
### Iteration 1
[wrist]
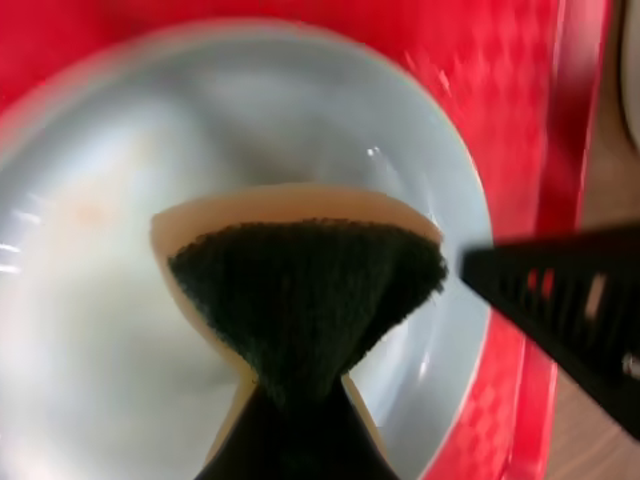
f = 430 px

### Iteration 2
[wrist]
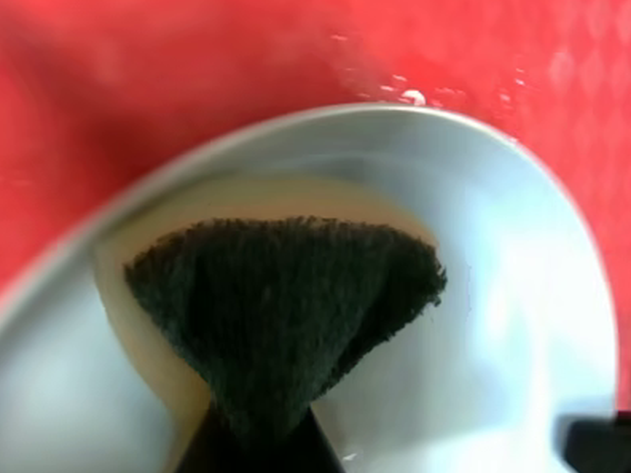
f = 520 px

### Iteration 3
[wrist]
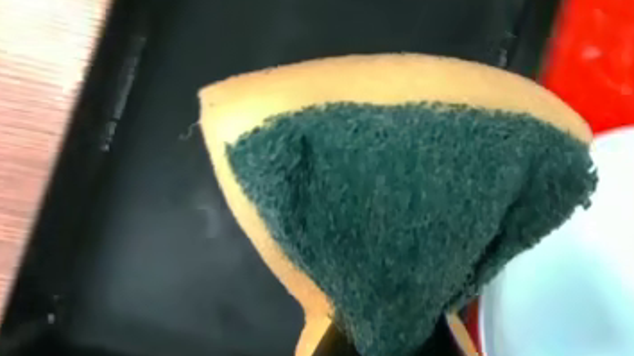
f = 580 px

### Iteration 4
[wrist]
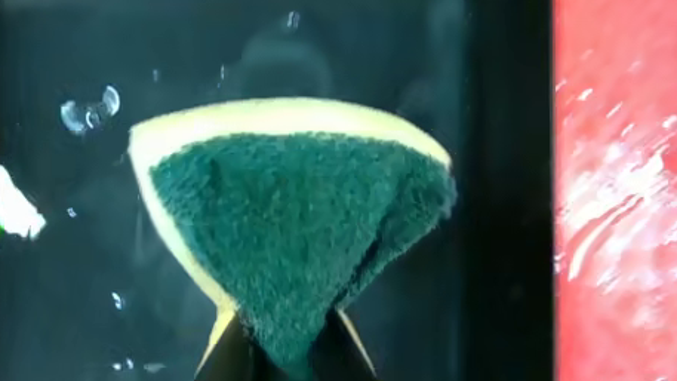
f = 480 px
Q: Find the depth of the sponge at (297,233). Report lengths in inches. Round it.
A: 3 in
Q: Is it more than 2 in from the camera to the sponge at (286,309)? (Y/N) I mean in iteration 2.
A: Y
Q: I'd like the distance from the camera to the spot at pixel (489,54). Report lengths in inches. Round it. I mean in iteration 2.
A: 6 in
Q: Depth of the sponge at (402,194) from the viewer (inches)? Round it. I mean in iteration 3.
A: 3 in
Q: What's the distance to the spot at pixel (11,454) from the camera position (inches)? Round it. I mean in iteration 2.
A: 3 in
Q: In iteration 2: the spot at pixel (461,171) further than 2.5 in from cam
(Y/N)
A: Y
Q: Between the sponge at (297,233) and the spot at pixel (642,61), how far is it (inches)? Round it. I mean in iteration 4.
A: 8 in
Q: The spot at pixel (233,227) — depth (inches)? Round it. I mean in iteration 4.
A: 3 in
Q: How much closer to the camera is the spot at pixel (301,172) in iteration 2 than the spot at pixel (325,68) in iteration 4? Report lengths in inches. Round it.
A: 2 in
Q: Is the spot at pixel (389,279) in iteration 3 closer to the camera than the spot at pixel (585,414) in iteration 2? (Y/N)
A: Y
